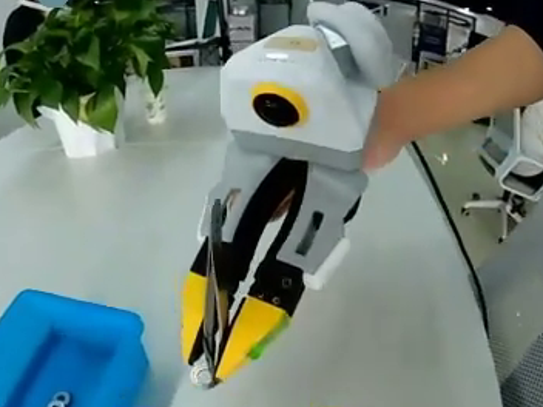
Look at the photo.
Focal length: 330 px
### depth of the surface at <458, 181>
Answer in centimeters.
About 236.5 cm.

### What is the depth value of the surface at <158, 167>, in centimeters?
About 51.0 cm.

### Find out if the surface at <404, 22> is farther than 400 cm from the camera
Yes.

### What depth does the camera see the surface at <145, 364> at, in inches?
About 8.0 in.

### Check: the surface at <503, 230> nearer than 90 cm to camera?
No.

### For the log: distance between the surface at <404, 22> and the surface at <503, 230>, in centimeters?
About 491.9 cm.

